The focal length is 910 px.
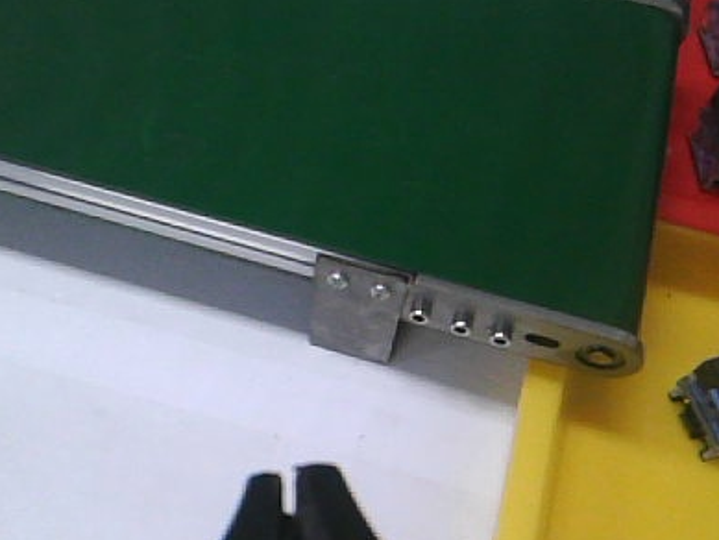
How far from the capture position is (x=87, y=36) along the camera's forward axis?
1.153 ft

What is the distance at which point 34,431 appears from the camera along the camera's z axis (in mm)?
344

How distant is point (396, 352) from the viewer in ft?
1.23

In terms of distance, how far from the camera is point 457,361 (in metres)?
0.38

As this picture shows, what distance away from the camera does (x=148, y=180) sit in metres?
0.32

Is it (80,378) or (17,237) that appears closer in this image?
(80,378)

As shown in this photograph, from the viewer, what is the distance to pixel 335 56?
0.36 m

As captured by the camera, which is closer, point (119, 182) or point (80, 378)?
point (119, 182)

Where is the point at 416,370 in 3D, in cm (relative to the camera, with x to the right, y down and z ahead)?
(2.3, 4.1, 37.2)

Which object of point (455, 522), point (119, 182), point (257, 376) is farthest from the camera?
point (257, 376)

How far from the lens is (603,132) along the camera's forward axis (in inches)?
13.71

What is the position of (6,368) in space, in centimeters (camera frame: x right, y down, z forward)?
(-14.2, 4.0, 35.5)

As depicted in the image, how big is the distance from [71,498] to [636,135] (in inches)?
9.84

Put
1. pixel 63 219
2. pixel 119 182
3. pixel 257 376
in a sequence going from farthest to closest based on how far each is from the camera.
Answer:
pixel 63 219, pixel 257 376, pixel 119 182

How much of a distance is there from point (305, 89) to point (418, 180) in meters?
0.06

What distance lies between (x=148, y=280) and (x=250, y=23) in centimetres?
11.4

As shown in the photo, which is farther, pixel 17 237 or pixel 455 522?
pixel 17 237

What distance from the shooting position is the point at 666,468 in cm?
35.8

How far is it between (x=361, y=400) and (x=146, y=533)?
9.7 centimetres

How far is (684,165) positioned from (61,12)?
0.920 feet

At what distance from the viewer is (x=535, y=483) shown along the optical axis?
32.3 cm

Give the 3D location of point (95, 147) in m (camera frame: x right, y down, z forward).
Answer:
(-0.096, -0.045, 0.327)

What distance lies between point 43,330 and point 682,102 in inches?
12.32
